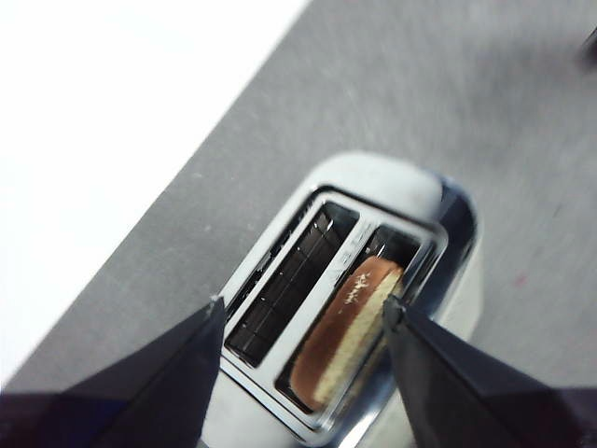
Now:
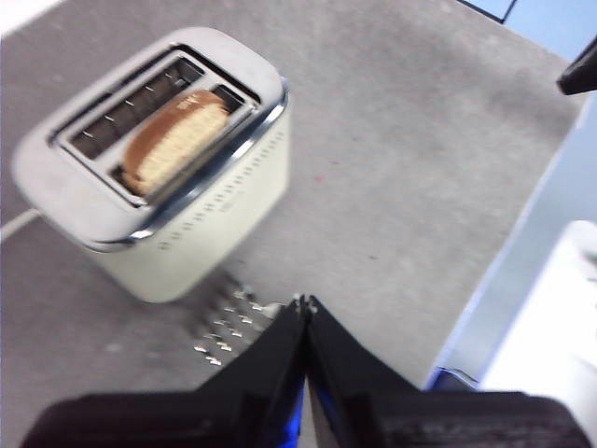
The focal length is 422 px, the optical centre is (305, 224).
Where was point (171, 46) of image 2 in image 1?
[312, 191]
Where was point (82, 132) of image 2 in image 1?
[240, 327]
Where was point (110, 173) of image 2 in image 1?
[278, 384]
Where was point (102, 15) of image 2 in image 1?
[234, 151]
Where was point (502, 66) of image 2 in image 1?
out of view
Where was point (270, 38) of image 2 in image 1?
[406, 115]
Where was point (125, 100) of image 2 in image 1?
[279, 272]
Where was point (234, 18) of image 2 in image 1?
[360, 106]
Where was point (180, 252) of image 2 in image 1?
out of view
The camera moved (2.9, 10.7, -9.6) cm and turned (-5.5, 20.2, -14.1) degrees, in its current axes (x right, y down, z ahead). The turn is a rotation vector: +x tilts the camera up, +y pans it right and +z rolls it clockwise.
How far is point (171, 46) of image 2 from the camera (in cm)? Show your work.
Match in image 1: (312, 191)
Lens distortion: small
With the camera's turn undone = (312, 191) rotated by (5.5, -20.2, 14.1) degrees = (172, 130)
Parallax in y = 130 − 46 = 84 px
Pixels from centre = 130 − 224 = -94 px
Depth = (focal length × move down − pixels from centre × move ahead) ÷ parallax = (422 × 10.7 − (-94) × (-9.6)) ÷ 84 = (4515.4 − 902.4) ÷ 84 = 3613 ÷ 84 = 43.0 cm
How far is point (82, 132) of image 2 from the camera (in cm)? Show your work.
Match in image 1: (240, 327)
Lens distortion: small
With the camera's turn undone = (240, 327) rotated by (5.5, -20.2, 14.1) degrees = (53, 255)
Parallax in y = 255 − 132 = 123 px
Pixels from centre = 255 − 224 = 31 px
Depth = (focal length × move down − pixels from centre × move ahead) ÷ parallax = (422 × 10.7 − 31 × (-9.6)) ÷ 123 = (4515.4 − (-297.6)) ÷ 123 = 4813 ÷ 123 = 39.1 cm
